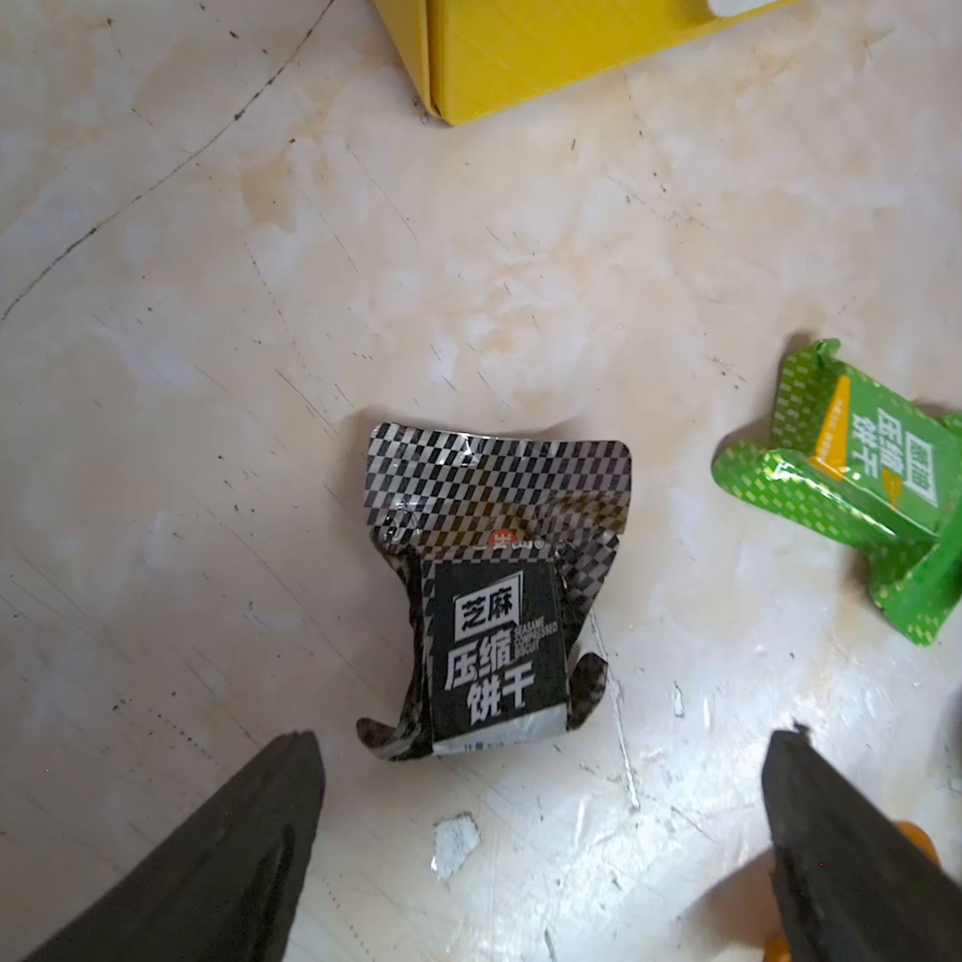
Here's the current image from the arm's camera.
### What's the sideways correction so the jaws line up with the black packet at pixel x=487, y=599?
0.9 cm left.

### Where does the black packet at pixel x=487, y=599 lie vertically with respect to the gripper's line of approach, according to the wrist camera?
0.7 cm up.

### If the hand keeps moving straight where it points, how far until the fingertips are level with the black packet at pixel x=487, y=599?
3.3 cm.

